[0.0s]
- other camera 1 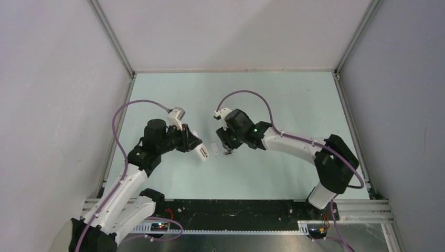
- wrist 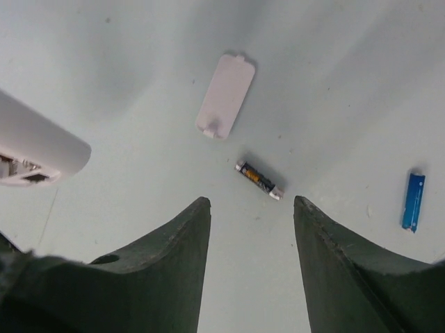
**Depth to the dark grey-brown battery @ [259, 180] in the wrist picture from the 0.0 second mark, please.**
0.224 m, roughly.

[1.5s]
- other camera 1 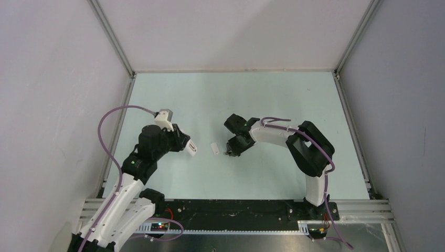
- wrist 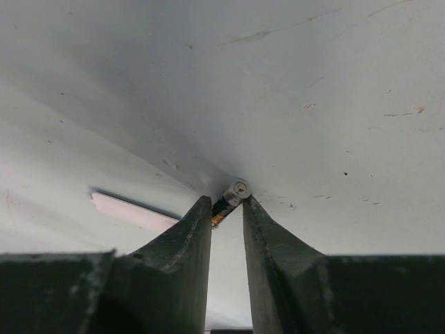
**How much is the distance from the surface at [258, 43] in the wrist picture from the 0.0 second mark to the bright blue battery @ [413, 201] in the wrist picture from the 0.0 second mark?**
About 0.161 m, straight-line.

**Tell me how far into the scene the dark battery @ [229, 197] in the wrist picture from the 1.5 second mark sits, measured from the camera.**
Close to 0.140 m.

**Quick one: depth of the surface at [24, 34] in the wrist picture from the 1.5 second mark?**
Roughly 0.101 m from the viewpoint.

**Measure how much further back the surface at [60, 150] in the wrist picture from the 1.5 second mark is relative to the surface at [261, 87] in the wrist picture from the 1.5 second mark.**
Roughly 0.062 m.

